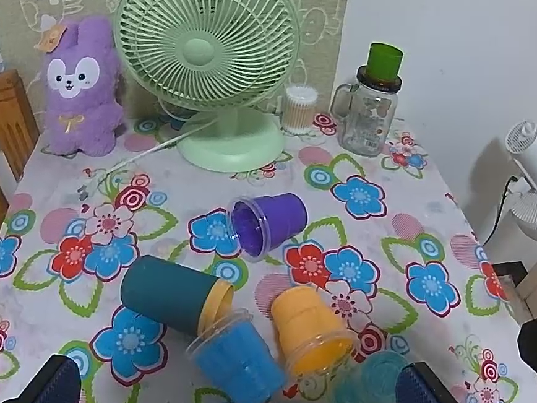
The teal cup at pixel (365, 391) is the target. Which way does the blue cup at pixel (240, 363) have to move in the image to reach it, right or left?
right
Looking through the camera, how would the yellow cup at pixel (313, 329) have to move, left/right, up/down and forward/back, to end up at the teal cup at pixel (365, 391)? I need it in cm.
right by 3.7 cm; down by 4.5 cm; back by 4.8 cm
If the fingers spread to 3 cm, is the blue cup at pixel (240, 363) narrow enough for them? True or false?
false
